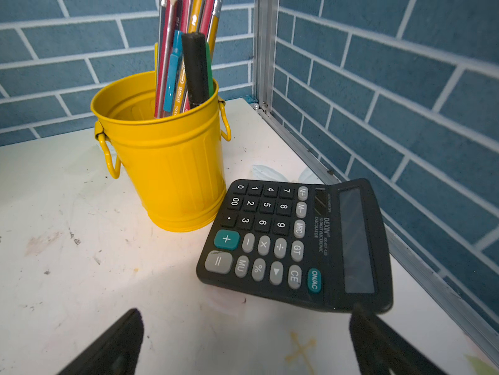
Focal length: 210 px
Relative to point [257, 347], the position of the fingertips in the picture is higher.
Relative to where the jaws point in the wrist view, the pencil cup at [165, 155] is 4.0cm up.
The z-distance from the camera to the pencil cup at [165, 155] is 16.1cm.
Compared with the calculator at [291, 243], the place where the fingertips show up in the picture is lower.
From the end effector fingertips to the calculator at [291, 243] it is 9.9cm.
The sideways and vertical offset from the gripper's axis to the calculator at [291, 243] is 4.5cm right and 3.0cm down.
